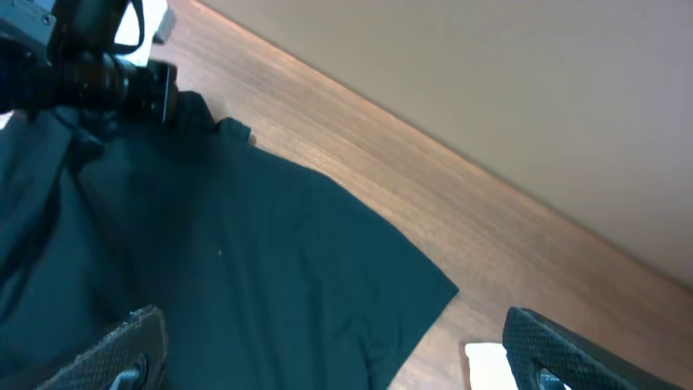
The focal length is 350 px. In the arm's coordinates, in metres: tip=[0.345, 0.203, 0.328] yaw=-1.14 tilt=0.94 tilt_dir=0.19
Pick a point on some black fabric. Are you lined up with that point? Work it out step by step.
Black fabric: at (181, 223)
Going straight down, the gripper lands at: (250, 359)
Gap right in the image ≈ -0.098 m
Gap up in the image ≈ 0.146 m
Image right, in the arm's axes = (cos(yaw), sin(yaw)) = (cos(-1.14), sin(-1.14)) = (0.418, -0.909)
Image up, in the arm's axes = (-sin(yaw), cos(yaw)) = (0.909, 0.418)
Move = gap right × image right + gap up × image up = -0.098 × (0.418, -0.909) + 0.146 × (0.909, 0.418) = (0.092, 0.150) m
Target = tip + move = (0.345, 0.203) + (0.092, 0.150) = (0.437, 0.353) m
Distance to move = √(0.092² + 0.150²) = 0.176 m
Lined up (within 0.02 m)? 0.176 ≥ 0.02, so no
